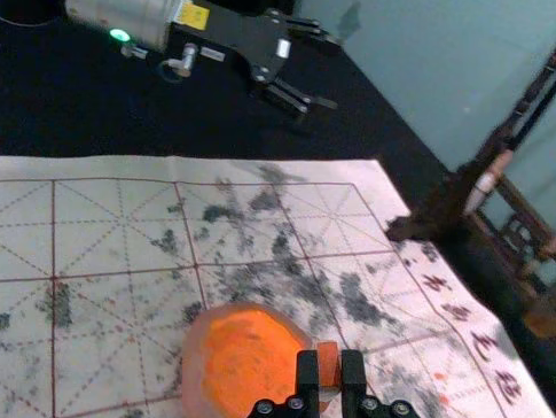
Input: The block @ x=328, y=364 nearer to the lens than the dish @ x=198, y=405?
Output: Yes.
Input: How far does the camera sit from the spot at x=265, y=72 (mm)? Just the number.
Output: 370
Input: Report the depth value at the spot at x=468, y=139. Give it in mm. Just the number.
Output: 556
